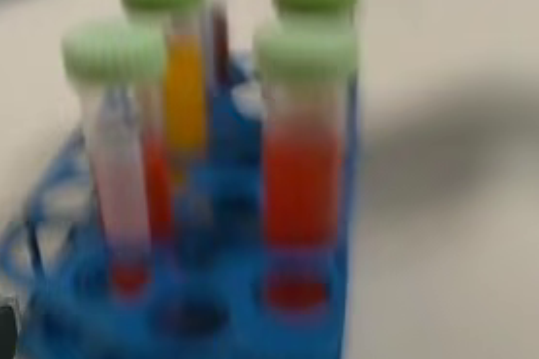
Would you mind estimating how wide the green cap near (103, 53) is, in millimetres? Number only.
33
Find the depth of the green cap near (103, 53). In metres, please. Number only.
0.24
